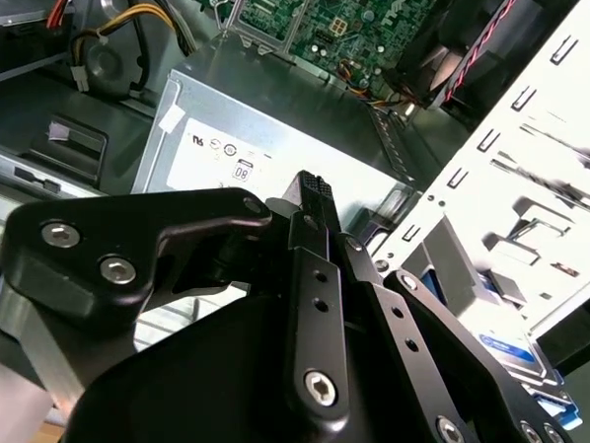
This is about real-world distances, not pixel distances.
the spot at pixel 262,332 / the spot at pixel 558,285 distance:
19.4in
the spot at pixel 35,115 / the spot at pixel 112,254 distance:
10.5in
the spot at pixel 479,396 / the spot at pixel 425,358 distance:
0.9in
